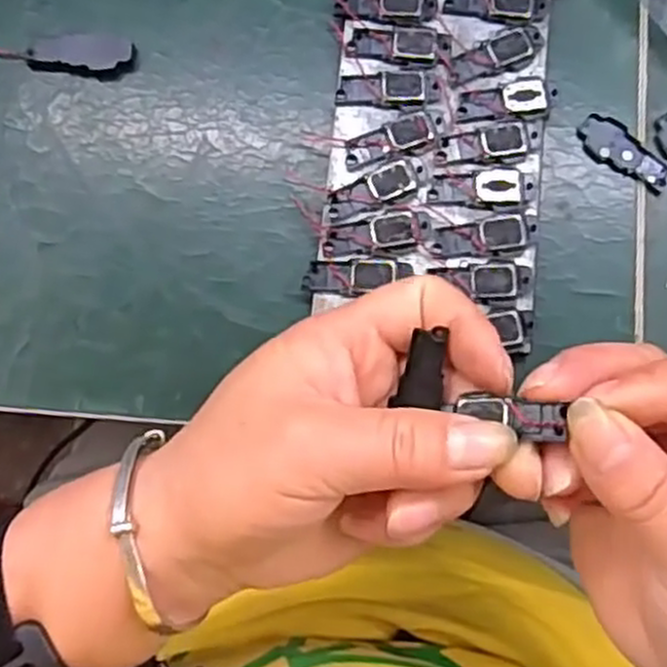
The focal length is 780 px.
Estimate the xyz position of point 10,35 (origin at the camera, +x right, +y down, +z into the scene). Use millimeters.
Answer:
(-125, -115, 302)

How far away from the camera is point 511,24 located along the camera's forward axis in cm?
29.0

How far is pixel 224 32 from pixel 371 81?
63mm

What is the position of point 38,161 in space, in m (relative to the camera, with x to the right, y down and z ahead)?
(-0.110, -0.065, 0.294)

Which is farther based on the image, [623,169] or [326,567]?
[623,169]

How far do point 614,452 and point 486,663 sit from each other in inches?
6.44

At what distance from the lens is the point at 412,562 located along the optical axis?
1.249 ft

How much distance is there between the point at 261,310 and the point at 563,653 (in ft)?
0.66

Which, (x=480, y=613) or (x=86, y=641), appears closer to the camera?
(x=86, y=641)

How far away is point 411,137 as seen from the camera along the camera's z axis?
0.934 ft

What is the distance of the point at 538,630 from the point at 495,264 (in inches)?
6.91

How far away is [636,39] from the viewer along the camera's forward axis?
29.8 centimetres

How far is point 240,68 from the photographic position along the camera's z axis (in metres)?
0.30

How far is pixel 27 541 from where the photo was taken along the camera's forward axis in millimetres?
248

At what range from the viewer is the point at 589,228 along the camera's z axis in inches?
11.37

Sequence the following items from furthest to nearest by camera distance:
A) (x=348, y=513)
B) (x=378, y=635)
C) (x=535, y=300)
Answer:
(x=378, y=635), (x=535, y=300), (x=348, y=513)

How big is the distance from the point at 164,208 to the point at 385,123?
0.09 meters

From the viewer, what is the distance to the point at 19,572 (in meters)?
0.24

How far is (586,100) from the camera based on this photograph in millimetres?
294

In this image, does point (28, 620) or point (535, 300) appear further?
point (535, 300)

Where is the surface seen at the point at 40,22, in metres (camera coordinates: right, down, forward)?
(-0.114, -0.121, 0.302)

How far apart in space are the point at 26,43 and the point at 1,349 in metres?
0.12

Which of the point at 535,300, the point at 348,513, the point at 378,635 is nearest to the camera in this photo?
the point at 348,513
